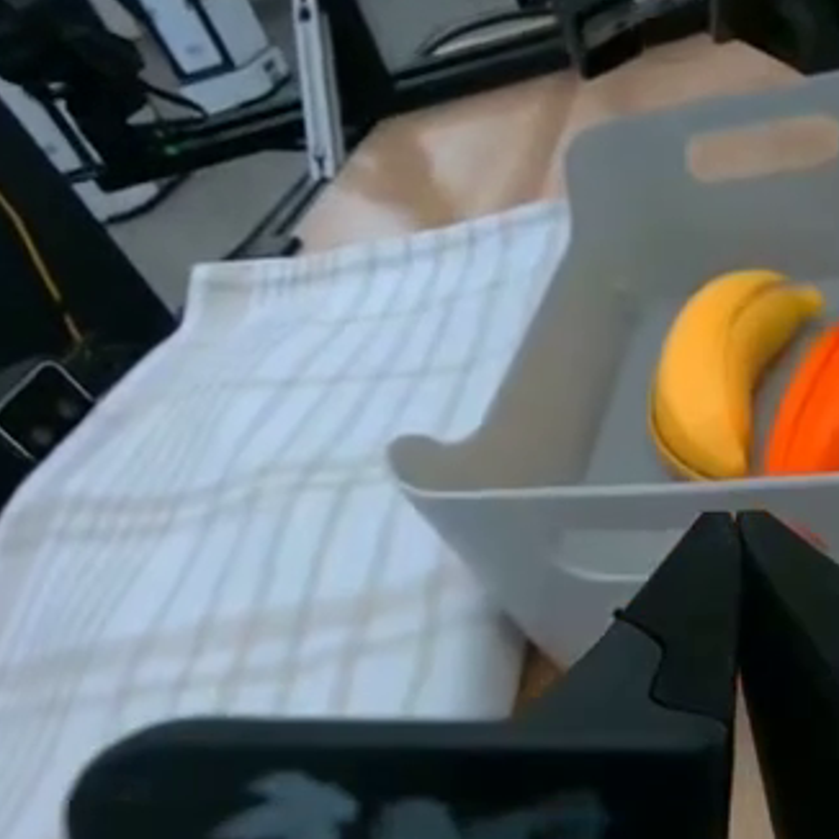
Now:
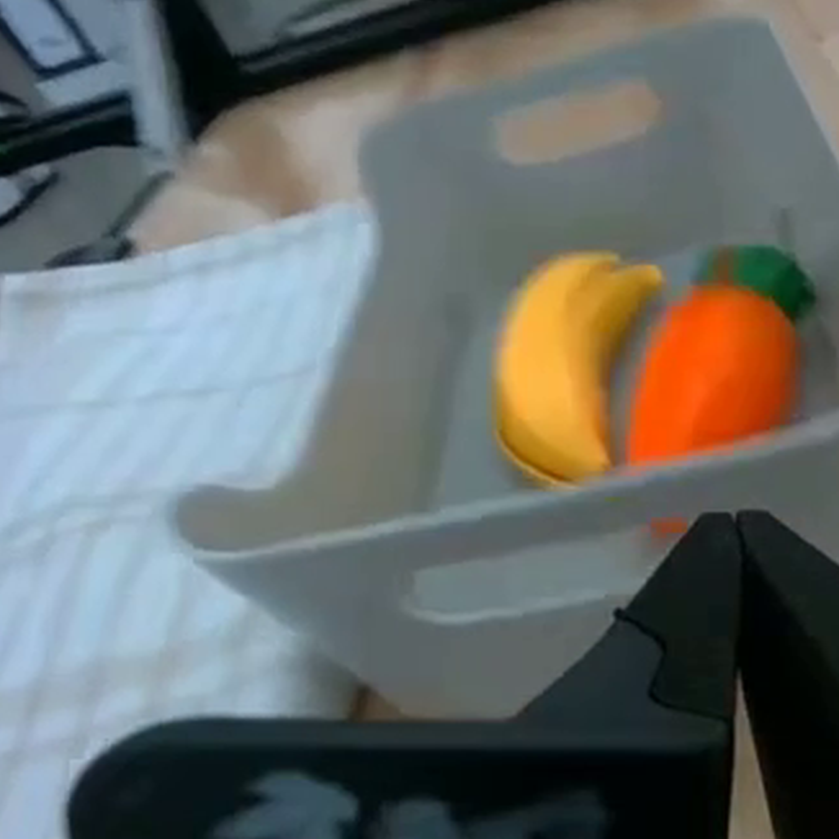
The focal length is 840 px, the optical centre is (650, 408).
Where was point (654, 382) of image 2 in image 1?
[810, 392]
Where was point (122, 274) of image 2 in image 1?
[302, 267]
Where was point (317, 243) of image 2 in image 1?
[480, 247]
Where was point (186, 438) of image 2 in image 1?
[367, 417]
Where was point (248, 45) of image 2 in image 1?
[397, 64]
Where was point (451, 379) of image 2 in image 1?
[605, 380]
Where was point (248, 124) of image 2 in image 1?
[399, 138]
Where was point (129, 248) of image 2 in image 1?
[298, 245]
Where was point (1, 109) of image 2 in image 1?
[179, 112]
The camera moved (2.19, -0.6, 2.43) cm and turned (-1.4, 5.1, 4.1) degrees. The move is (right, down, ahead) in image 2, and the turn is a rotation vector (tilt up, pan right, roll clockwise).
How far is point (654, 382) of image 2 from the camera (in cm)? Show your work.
Same point in image 1: (810, 392)
Lens distortion: small
With the camera's turn undone = (810, 392) rotated by (1.4, -5.1, -4.1) degrees = (732, 363)
Disparity in x = 732 - 654 = 78 px
Pixels from centre = 732 - 650 = 82 px
Depth = (focal length * move right - pixels from centre * move ahead) / disparity = (840 * 2.19 - 82 * 2.43) / 78 = (1839.6 - 199.26) / 78 = 1640.34 / 78 = 21.0 cm
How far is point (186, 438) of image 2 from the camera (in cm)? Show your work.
Same point in image 1: (367, 417)
Lens distortion: small
With the camera's turn undone = (367, 417) rotated by (1.4, -5.1, -4.1) degrees = (282, 420)
Disparity in x = 282 - 186 = 96 px
Pixels from centre = 282 - 650 = -368 px
Depth = (focal length * move right - pixels from centre * move ahead) / disparity = (840 * 2.19 - (-368) * 2.43) / 96 = (1839.6 - (-894.24)) / 96 = 2733.84 / 96 = 28.5 cm
